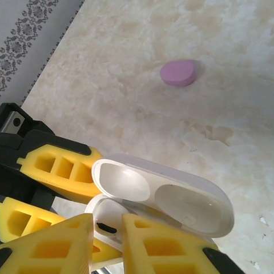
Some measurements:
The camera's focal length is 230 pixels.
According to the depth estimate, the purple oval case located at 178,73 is 0.382 metres from the camera.
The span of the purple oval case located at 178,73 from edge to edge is 0.058 metres.
